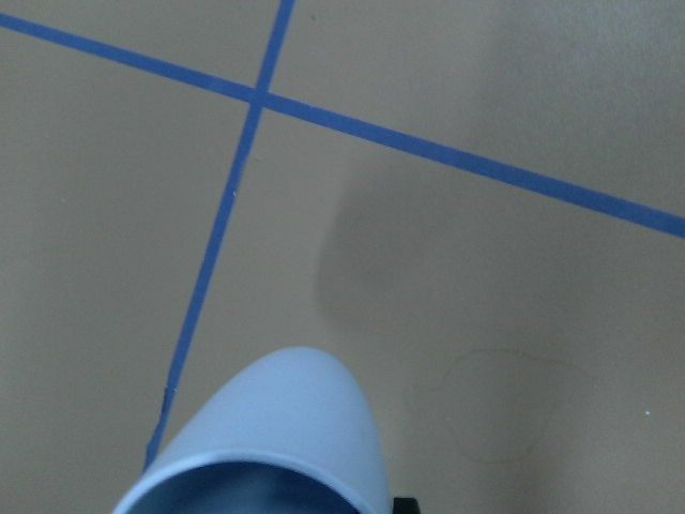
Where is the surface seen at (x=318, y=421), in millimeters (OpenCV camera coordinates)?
(-7, 47, 141)

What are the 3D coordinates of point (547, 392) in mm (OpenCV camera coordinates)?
(117, 78, 281)

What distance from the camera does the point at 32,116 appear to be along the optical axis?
0.383 meters

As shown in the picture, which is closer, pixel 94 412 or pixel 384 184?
pixel 384 184

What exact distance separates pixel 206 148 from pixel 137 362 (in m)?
0.163

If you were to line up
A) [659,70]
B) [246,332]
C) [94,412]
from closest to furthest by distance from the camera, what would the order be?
[659,70] → [246,332] → [94,412]

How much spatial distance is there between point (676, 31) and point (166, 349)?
0.367m

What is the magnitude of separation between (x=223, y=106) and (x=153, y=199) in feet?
0.275

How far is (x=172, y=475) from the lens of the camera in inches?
5.23

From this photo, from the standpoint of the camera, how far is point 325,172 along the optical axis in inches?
12.40

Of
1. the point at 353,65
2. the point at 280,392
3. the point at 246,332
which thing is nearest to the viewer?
the point at 280,392

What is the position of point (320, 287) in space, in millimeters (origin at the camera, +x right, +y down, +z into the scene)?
(-14, 21, 318)

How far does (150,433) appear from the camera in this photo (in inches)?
14.14

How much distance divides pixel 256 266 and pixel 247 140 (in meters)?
0.084

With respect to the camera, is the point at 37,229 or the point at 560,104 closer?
the point at 560,104

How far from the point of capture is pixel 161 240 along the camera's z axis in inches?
13.87

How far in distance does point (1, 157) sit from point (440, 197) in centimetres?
34.9

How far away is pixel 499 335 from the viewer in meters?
0.288

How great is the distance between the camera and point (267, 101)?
0.325 m

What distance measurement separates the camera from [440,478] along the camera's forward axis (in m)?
0.299

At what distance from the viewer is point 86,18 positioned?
366 mm

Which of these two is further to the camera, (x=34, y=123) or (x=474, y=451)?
(x=34, y=123)

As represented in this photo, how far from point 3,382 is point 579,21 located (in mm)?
485
